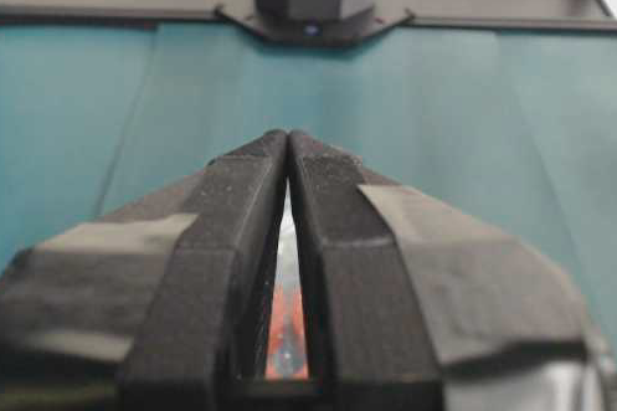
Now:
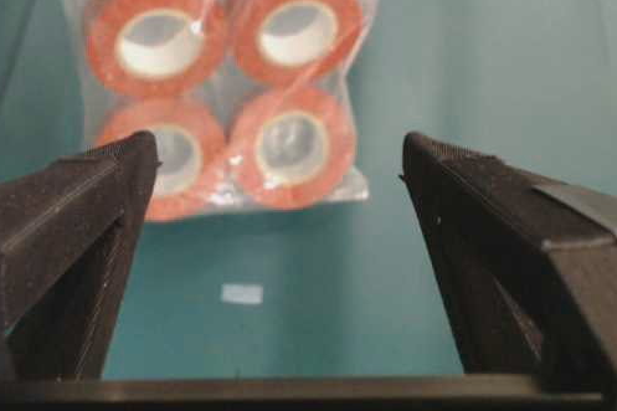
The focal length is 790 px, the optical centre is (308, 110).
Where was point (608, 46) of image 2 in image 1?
[572, 236]
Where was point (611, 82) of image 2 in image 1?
[580, 263]
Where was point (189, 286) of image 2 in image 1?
out of view
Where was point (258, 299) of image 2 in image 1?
out of view
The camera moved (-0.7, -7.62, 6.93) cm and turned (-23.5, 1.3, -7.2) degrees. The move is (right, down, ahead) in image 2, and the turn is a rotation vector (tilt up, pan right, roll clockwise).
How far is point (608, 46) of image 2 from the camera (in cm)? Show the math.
Same point in image 1: (572, 236)
Lens distortion: small
Corrected for the turn = (572, 236) rotated by (23.5, -1.3, 7.2) degrees = (558, -60)
Parallax in y = -60 − 46 = -106 px
Pixels from centre = -60 − 110 = -170 px
Depth = (focal length × move down − pixels from centre × move ahead) / parallax = (790 × (-7.62) − (-170) × 6.93) / (-106) = (-6019.8 − (-1178.1)) / (-106) = -4841.7 / (-106) = 45.7 cm
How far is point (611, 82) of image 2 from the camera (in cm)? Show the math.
Same point in image 1: (580, 263)
Lens distortion: small
Corrected for the turn = (580, 263) rotated by (23.5, -1.3, 7.2) degrees = (559, -33)
Parallax in y = -33 − 82 = -115 px
Pixels from centre = -33 − 110 = -143 px
Depth = (focal length × move down − pixels from centre × move ahead) / parallax = (790 × (-7.62) − (-143) × 6.93) / (-115) = (-6019.8 − (-990.99)) / (-115) = -5028.81 / (-115) = 43.7 cm
